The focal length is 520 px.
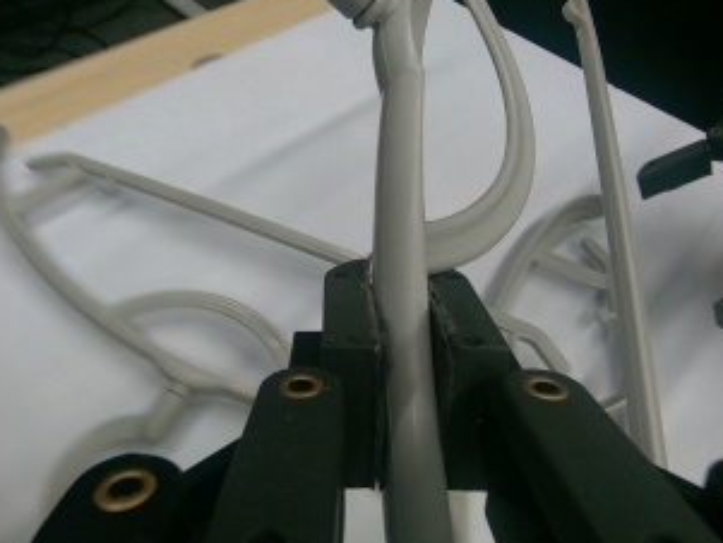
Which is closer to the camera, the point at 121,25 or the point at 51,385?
the point at 51,385

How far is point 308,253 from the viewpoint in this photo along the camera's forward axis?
1.048ft

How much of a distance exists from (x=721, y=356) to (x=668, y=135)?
215mm

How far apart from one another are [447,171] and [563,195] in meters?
0.087

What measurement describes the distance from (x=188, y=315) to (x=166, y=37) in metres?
0.329

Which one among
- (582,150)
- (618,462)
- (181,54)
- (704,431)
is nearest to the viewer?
(618,462)

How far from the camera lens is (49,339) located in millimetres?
276

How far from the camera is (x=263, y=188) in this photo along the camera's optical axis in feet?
1.187

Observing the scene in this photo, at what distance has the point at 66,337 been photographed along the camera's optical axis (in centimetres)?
27.8

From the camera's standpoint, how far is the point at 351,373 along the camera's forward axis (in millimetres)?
79

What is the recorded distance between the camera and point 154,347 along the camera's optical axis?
276 millimetres

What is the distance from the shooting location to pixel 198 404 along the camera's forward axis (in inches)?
10.51

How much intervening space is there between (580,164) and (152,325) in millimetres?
337

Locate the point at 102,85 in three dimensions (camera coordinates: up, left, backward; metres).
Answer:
(0.160, 0.223, -0.438)

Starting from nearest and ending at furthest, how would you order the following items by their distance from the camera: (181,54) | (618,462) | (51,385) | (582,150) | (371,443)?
(618,462), (371,443), (51,385), (582,150), (181,54)

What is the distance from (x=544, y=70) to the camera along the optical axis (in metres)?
0.490

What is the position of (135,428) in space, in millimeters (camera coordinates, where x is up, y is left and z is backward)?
(-76, 109, -246)

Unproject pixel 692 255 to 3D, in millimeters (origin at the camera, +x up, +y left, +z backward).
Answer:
(11, -231, -369)

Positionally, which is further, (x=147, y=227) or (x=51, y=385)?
(x=147, y=227)

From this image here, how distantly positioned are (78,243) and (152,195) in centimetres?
5.7

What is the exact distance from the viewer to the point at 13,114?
404 millimetres

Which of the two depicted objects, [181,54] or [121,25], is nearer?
[181,54]

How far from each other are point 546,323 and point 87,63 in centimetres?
43.7
